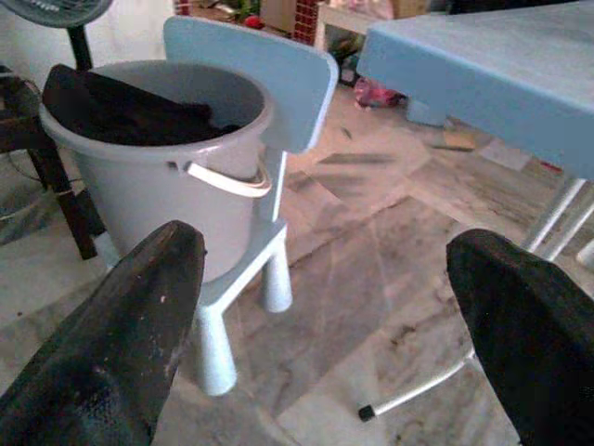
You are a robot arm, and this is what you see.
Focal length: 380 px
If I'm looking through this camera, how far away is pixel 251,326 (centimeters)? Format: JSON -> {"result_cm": 98.8}
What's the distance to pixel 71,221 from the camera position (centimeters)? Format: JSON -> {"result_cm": 101.2}
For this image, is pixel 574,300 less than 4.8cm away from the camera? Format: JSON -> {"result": false}
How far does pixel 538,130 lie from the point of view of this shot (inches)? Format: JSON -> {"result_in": 10.8}
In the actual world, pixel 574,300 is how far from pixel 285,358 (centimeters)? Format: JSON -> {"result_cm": 93.0}
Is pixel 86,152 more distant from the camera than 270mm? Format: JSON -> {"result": true}
